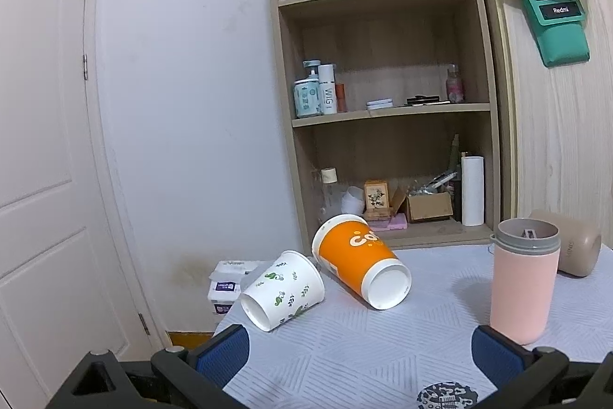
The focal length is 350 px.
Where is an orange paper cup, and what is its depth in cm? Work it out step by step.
Position in the image: (345, 246)
Edges: (343, 281), (382, 242)
Size in pixels = sqrt((382 - 343)^2 + (281 - 242)^2) = 55 px
True size: about 6.8 cm
Distance from the camera = focal length * true size / size in pixels = 350 * 6.8 / 55 = 43.3 cm
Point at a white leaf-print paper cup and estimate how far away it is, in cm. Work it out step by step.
Position in the image: (291, 285)
Edges: (254, 323), (314, 265)
Size in pixels = sqrt((314 - 254)^2 + (323 - 265)^2) = 83 px
True size: about 9.8 cm
Distance from the camera = focal length * true size / size in pixels = 350 * 9.8 / 83 = 41.3 cm
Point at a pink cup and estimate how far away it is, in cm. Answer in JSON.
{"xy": [527, 246], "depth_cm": 26.5}
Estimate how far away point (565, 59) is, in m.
0.577
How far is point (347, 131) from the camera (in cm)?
100.8
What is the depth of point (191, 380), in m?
0.072
